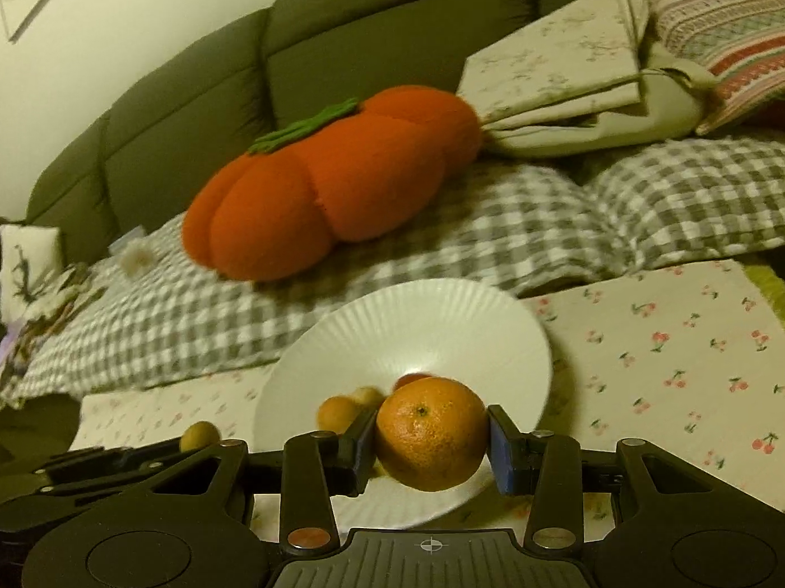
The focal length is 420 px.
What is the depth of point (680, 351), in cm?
25.8
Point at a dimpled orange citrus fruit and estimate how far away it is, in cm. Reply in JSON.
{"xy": [431, 433], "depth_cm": 11.5}
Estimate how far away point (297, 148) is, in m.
0.384
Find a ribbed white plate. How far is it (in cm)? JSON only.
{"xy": [432, 321], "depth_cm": 33.7}
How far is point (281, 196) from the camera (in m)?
0.349
